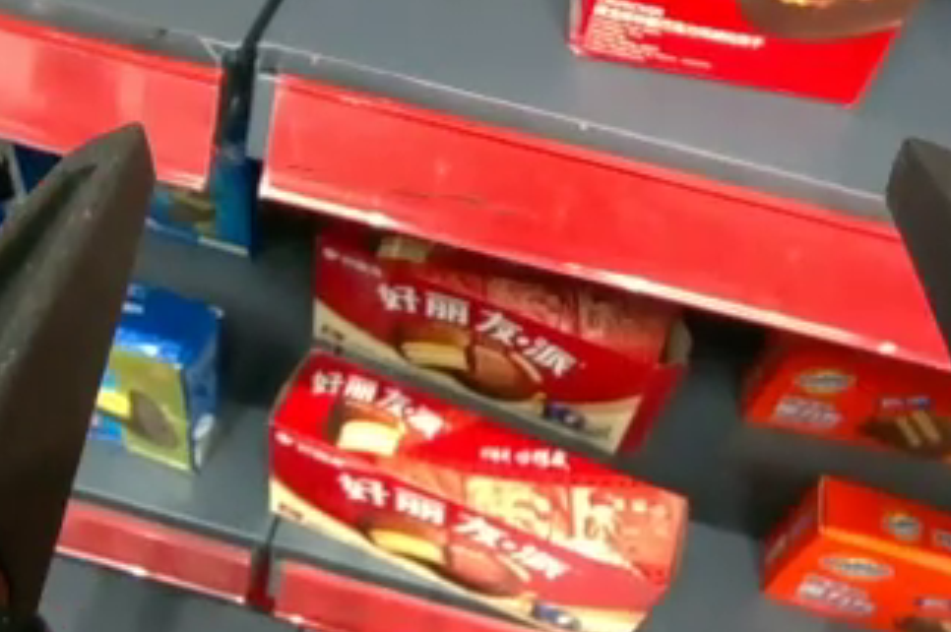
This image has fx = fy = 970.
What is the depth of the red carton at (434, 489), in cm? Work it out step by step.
Actual span ~ 23.6 cm
Endpoints: (273, 424), (667, 585)
Span in the image = sqrt((667 - 273)**2 + (585 - 424)**2) = 426 px
Distance = focal length * actual span / span in the image = 970 * 23.6 / 426 = 53.7 cm
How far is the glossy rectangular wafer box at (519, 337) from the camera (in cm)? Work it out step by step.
Actual span ~ 25.1 cm
Endpoints: (317, 270), (670, 388)
Span in the image = sqrt((670 - 317)**2 + (388 - 270)**2) = 372 px
Distance = focal length * actual span / span in the image = 970 * 25.1 / 372 = 65.4 cm
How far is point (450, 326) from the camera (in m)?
0.661
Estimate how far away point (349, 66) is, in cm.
31.7
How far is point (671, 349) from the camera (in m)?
0.626
